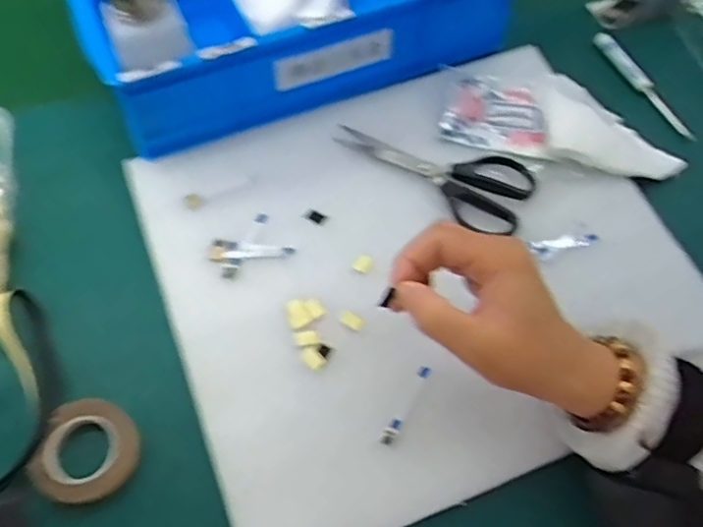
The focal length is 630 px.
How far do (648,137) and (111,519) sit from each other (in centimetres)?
49.4

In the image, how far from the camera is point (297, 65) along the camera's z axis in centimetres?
49.3

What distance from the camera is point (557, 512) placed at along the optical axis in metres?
0.374

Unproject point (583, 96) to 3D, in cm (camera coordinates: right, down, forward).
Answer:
(19.8, -14.2, 53.4)

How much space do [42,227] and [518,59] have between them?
42.9 centimetres

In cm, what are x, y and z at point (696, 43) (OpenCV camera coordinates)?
(30.1, -19.1, 54.7)

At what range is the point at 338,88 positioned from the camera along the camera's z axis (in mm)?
534

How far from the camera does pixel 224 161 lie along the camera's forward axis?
20.01 inches

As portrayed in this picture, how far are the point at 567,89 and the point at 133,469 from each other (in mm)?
450

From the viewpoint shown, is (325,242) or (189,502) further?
(325,242)

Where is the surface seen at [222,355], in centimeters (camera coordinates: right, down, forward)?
(-8.8, 6.3, 42.8)

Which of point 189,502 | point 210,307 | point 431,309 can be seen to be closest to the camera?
point 431,309

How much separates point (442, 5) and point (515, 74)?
91 mm

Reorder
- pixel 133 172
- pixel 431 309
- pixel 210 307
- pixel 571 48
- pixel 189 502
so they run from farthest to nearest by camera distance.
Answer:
pixel 571 48, pixel 133 172, pixel 210 307, pixel 189 502, pixel 431 309

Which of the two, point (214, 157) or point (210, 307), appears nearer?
point (210, 307)

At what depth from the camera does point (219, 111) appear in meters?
0.488

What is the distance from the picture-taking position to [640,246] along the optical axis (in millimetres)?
466

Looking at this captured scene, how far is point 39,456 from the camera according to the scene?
1.278 ft

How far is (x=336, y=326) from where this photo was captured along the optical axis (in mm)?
439

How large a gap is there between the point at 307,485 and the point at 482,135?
0.302 meters

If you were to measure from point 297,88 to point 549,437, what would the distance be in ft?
1.070

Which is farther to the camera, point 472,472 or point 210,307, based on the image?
point 210,307

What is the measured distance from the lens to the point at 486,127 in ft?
1.681
